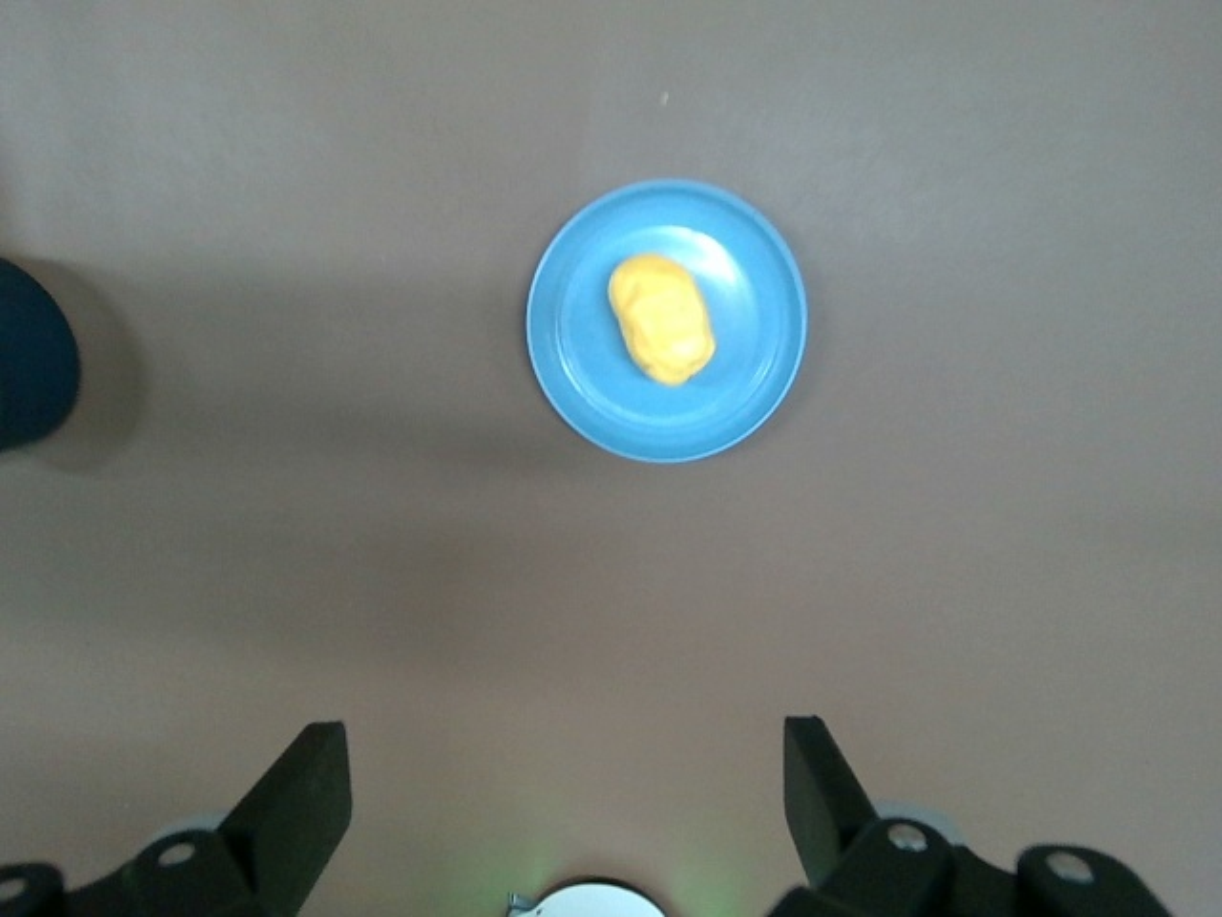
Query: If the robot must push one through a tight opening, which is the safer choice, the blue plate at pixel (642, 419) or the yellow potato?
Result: the yellow potato
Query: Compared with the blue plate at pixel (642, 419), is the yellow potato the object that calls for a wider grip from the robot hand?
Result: no
